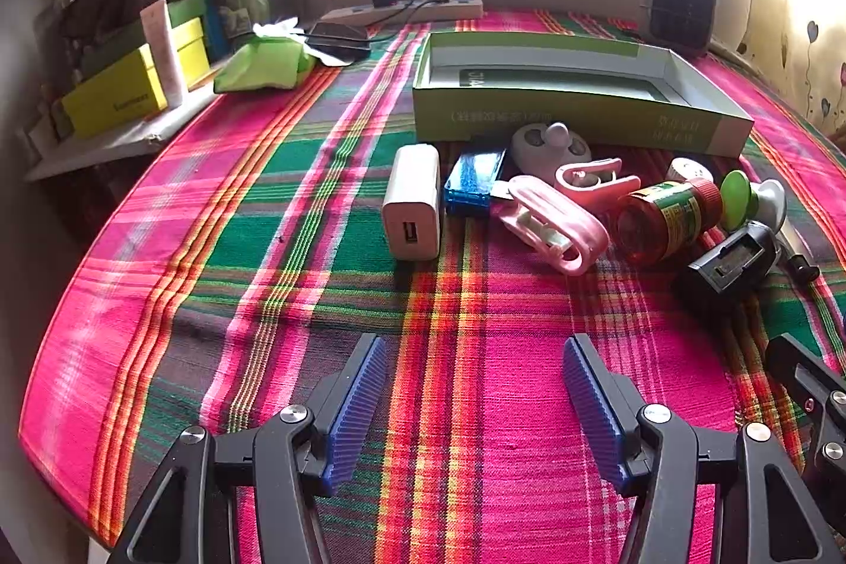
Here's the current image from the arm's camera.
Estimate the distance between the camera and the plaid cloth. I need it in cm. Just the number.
10.3
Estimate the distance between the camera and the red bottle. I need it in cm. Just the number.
13.0
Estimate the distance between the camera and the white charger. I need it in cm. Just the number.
13.3
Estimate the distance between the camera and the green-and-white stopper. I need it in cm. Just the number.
14.5
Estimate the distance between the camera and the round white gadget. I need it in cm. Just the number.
18.2
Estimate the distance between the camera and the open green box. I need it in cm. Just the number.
19.4
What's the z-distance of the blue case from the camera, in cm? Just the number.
16.4
